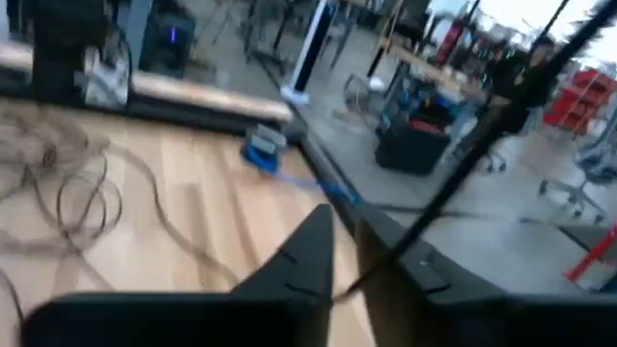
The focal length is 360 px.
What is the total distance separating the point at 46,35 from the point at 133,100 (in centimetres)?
13.2

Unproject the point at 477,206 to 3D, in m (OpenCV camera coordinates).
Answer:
(1.352, 0.262, 2.885)

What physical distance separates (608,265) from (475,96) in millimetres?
1488

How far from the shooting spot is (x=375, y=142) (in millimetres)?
3221

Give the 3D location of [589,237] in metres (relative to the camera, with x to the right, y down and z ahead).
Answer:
(2.467, 0.564, 3.152)

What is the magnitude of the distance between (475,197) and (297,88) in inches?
72.05

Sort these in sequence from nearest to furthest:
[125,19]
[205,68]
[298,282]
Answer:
[298,282], [125,19], [205,68]

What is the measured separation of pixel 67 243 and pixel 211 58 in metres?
3.325

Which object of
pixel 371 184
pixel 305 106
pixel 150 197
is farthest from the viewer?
pixel 305 106

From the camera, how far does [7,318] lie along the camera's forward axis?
0.246m

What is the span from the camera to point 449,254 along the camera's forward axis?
2110mm

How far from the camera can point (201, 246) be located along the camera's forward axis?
1.198 ft

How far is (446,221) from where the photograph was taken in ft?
8.028

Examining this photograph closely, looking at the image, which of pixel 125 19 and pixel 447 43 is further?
pixel 447 43

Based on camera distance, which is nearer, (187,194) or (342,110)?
(187,194)

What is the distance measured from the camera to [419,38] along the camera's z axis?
3288 mm

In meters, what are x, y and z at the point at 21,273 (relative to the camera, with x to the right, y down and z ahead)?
(-0.217, 0.076, 0.274)

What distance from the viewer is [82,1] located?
0.418m

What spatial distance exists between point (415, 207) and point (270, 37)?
2359 millimetres

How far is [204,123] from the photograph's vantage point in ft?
1.824

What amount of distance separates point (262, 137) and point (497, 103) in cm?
289.8

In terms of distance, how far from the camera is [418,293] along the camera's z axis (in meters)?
0.063

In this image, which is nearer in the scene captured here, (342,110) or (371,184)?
(371,184)
